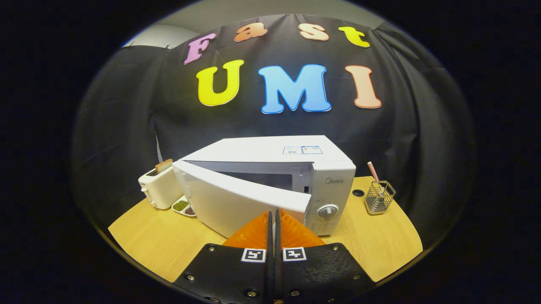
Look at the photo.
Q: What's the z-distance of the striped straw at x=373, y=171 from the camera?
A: 0.387 meters
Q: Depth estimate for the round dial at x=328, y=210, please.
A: 0.238 meters
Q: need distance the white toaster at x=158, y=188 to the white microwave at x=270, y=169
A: 0.480 meters
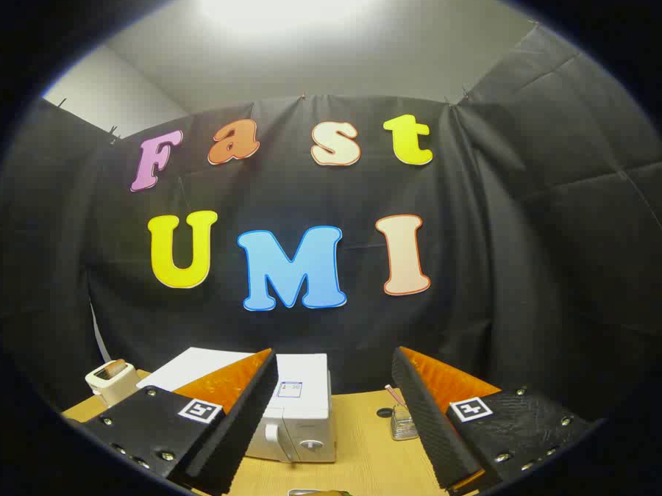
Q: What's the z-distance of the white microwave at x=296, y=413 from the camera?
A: 0.295 meters
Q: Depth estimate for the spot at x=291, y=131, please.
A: 0.803 meters
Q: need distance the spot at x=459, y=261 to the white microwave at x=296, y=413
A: 0.684 meters
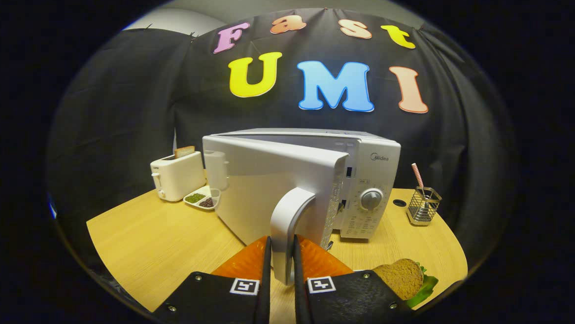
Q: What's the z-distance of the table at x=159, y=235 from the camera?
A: 0.265 meters
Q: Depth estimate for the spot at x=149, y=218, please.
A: 0.327 meters
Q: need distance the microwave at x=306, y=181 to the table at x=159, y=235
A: 0.406 meters
